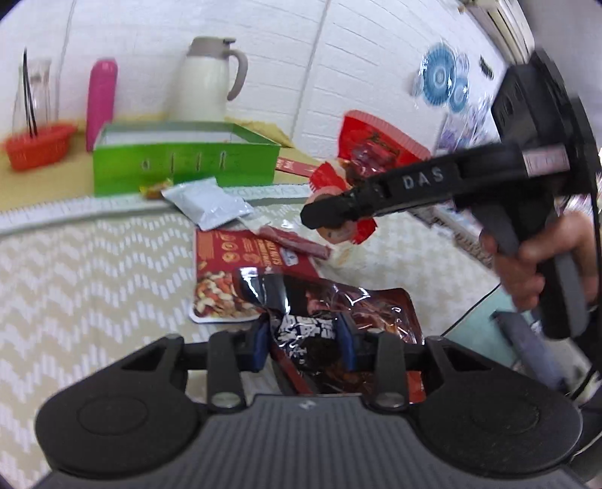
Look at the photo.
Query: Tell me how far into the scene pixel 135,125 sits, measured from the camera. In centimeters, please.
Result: About 41.0 cm
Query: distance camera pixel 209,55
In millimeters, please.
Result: About 440 mm
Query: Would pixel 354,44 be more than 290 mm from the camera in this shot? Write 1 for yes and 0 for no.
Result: 1
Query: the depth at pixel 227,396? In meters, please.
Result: About 0.060 m
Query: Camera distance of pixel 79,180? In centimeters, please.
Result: About 30.4 cm
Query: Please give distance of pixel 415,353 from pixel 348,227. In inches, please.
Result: About 4.3 in
